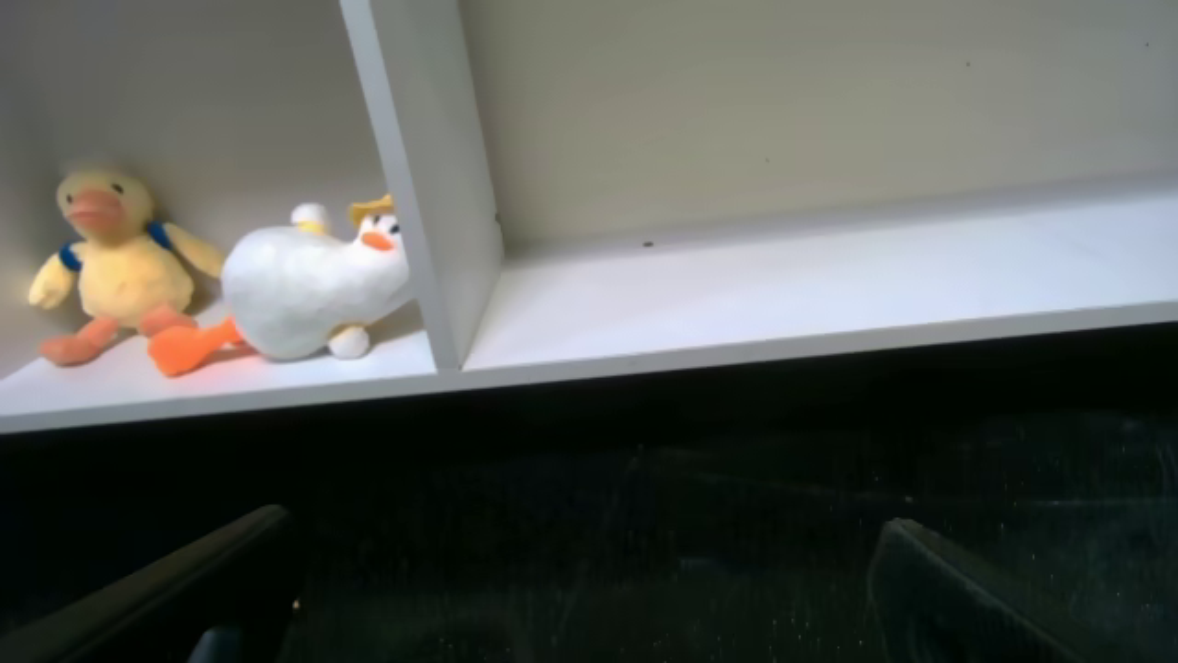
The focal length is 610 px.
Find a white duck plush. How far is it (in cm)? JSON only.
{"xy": [313, 286], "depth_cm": 32.8}
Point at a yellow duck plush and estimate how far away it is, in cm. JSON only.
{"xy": [124, 266], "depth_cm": 39.6}
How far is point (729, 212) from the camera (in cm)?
46.1
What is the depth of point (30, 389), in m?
0.364
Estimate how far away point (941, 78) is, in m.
0.414
